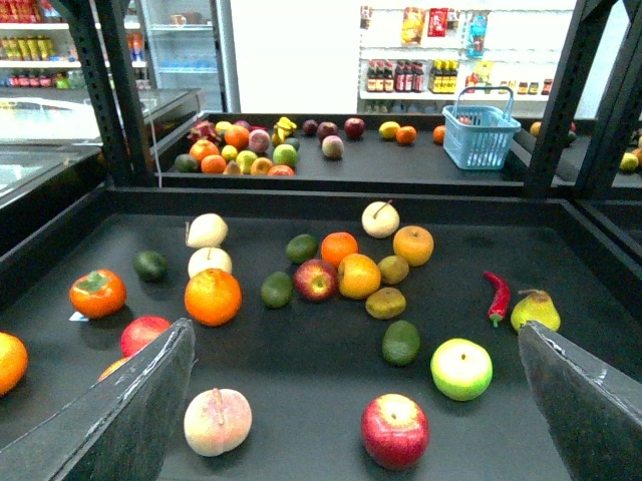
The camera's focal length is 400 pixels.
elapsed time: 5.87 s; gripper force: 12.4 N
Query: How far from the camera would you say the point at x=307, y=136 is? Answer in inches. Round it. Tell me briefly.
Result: About 68 in from the camera.
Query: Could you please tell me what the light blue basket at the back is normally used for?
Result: It is normally used for holding and carrying items, such as shopping.
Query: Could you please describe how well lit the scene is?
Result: Brightly and clearly lit.
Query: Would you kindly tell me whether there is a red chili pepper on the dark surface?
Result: Yes, there is a red chili pepper on the dark surface.
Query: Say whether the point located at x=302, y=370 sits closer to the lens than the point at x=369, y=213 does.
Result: Yes.
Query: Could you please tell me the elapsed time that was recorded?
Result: The recorded elapsed time is 5.87 s.
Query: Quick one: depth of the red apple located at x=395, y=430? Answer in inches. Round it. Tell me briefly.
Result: About 19 in from the camera.
